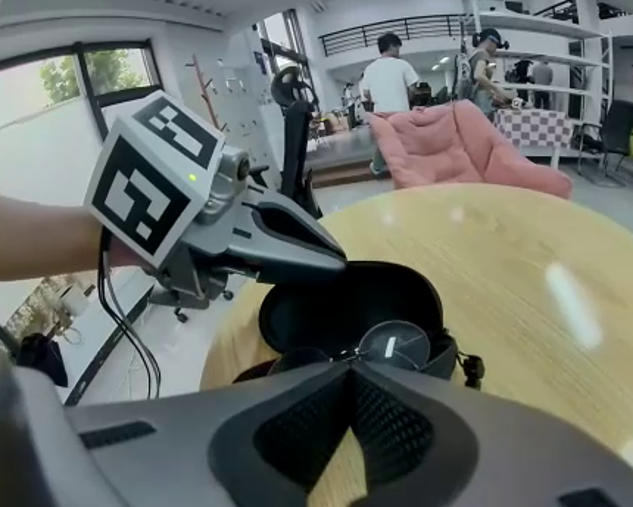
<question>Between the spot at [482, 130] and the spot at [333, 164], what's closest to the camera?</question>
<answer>The spot at [482, 130], I think.</answer>
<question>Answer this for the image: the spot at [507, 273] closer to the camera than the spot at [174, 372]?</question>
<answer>yep</answer>
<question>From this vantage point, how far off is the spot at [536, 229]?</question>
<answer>21.7 cm, roughly.</answer>
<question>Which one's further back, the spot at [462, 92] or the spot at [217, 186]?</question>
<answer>The farther one is the spot at [462, 92].</answer>
